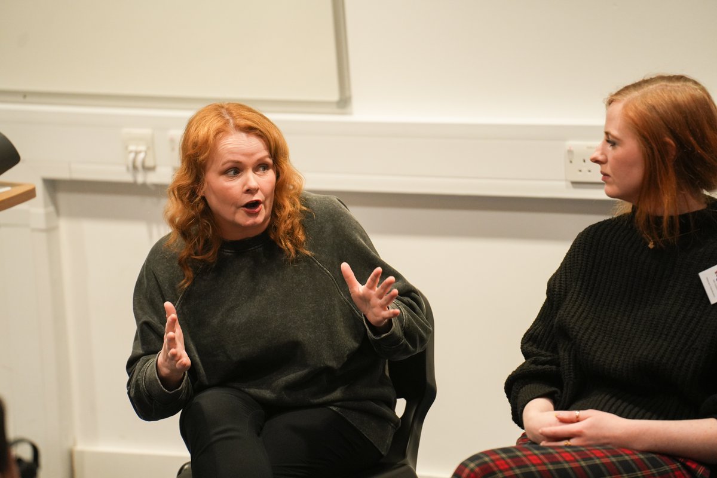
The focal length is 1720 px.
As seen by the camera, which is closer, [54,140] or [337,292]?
[337,292]

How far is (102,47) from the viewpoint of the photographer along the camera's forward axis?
231 inches

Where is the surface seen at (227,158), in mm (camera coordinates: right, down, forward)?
(-308, -191, 4074)

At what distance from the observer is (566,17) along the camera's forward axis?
5.07m

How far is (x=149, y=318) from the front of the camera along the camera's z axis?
163 inches

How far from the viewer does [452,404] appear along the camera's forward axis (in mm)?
5918

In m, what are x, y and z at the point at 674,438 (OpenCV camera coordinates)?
(0.61, 0.39, 3.34)

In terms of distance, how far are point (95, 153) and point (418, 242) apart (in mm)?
1181

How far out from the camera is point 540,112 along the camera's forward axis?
523cm

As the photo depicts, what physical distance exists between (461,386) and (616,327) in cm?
219

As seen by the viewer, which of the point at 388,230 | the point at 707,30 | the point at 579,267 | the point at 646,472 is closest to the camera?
the point at 646,472

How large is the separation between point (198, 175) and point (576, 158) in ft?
4.57

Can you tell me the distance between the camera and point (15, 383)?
6.45m

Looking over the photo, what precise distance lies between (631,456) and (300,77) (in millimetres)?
2531

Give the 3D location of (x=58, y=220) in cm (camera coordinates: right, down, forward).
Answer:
(-110, -7, 632)

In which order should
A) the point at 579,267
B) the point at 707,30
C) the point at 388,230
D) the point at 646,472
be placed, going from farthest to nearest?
the point at 388,230 → the point at 707,30 → the point at 579,267 → the point at 646,472

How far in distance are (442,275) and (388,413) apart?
1.62m

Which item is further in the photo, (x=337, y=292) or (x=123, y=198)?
(x=123, y=198)

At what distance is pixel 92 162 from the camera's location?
236 inches

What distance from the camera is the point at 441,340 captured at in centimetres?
583

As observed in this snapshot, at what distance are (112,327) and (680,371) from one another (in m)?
3.33

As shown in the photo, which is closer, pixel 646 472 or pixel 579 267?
pixel 646 472

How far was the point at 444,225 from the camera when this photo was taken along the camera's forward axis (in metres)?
5.65
